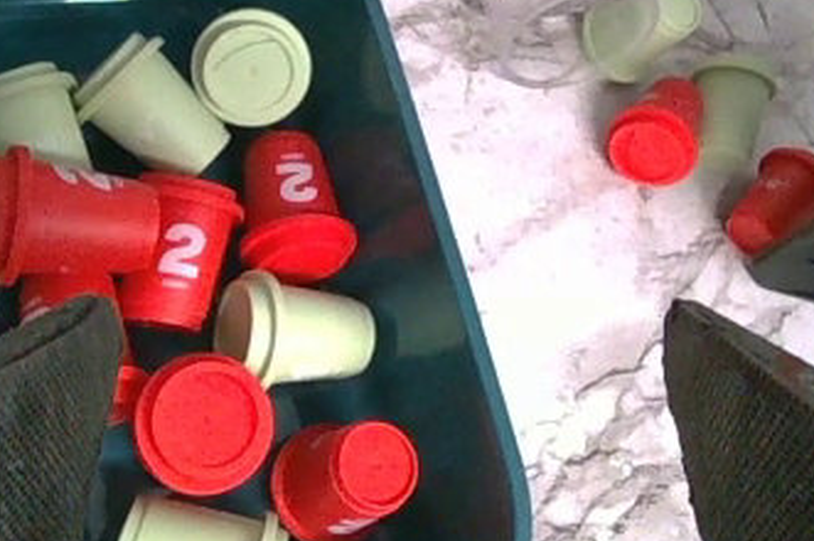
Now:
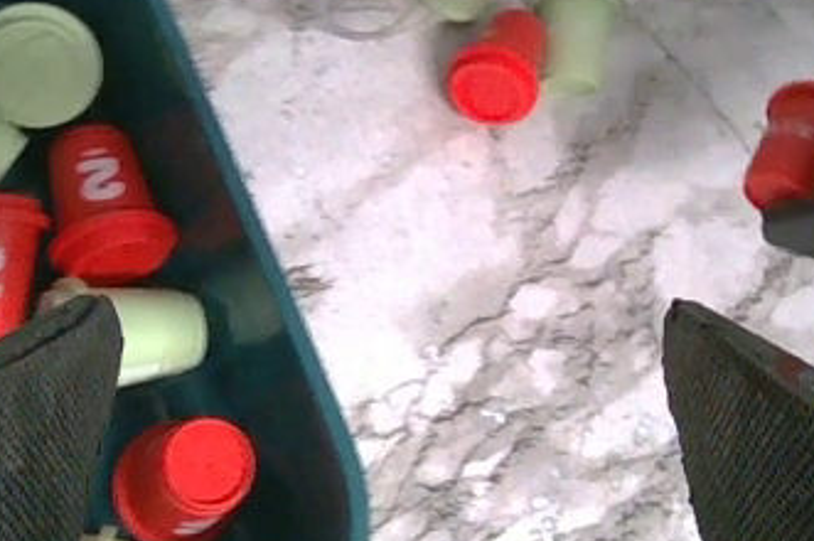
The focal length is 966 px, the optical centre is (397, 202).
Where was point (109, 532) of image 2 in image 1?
[273, 518]
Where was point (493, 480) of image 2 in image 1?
[615, 530]
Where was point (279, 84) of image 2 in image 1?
[450, 118]
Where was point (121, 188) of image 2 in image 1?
[314, 193]
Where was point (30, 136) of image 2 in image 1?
[233, 134]
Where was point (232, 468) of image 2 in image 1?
[399, 472]
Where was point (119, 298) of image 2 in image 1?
[302, 296]
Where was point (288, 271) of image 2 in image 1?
hidden
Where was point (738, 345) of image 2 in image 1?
on the gripper
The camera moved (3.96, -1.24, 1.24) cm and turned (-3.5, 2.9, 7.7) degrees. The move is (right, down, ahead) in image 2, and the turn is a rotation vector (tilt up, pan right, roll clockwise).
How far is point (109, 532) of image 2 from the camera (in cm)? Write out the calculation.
Match in image 1: (273, 518)
Lens distortion: small
Without the rotation = (273, 518) rotated by (3.5, -2.9, -7.7) degrees = (265, 473)
Parallax in x = 265 - 109 = 156 px
Pixels from centre = 265 - 397 = -132 px
Depth = (focal length * move right - pixels from centre * move ahead) / parallax = (966 * 3.96 - (-132) * 1.24) / 156 = (3825.36 - (-163.68)) / 156 = 3989.04 / 156 = 25.6 cm
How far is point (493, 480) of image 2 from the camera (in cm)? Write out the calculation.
Match in image 1: (615, 530)
Lens distortion: small
Without the rotation = (615, 530) rotated by (3.5, -2.9, -7.7) degrees = (598, 435)
Parallax in x = 598 - 493 = 105 px
Pixels from centre = 598 - 397 = 201 px
Depth = (focal length * move right - pixels from centre * move ahead) / parallax = (966 * 3.96 - 201 * 1.24) / 105 = (3825.36 - 249.24) / 105 = 3576.12 / 105 = 34.1 cm
